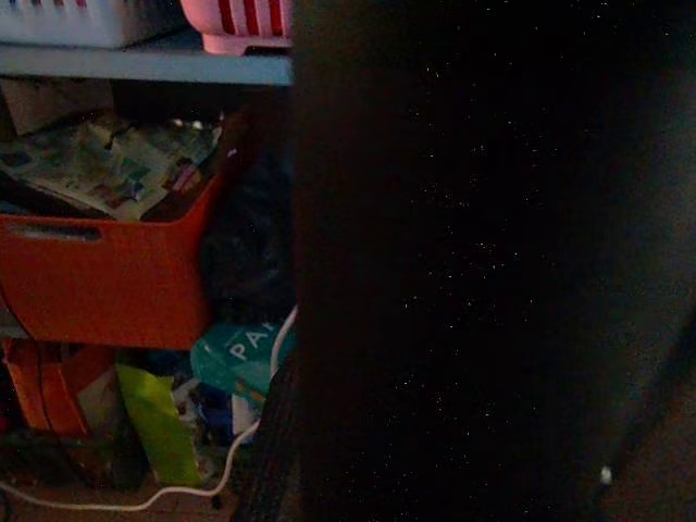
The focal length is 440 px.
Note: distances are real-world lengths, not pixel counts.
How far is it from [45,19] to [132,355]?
464mm

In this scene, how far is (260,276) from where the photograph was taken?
0.501 meters

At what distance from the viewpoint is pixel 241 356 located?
0.518m

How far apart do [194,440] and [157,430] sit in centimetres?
6.1

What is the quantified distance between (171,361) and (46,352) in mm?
162

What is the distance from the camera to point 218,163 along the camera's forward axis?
1.738ft

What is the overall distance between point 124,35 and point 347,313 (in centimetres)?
40.7

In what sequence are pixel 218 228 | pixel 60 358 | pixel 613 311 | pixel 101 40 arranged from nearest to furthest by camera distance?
pixel 613 311 < pixel 101 40 < pixel 218 228 < pixel 60 358

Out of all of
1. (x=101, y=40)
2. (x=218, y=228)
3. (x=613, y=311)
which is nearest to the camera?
(x=613, y=311)

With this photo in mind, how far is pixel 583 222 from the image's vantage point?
0.148 ft

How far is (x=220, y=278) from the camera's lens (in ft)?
1.628

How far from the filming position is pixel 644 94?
0.040 m

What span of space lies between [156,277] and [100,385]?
0.311 meters

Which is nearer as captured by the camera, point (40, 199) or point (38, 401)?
point (40, 199)

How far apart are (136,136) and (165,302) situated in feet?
0.763

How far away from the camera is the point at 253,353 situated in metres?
0.519

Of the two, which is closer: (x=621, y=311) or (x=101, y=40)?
(x=621, y=311)

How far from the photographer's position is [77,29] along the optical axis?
1.111ft

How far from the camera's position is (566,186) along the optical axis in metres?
0.044

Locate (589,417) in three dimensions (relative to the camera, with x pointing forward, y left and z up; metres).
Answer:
(0.053, -0.029, -0.019)

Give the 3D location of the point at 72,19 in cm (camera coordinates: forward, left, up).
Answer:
(33.5, 21.1, 18.2)

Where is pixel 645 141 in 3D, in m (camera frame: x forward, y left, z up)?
(0.042, -0.028, 0.011)

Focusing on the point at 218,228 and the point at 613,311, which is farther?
the point at 218,228
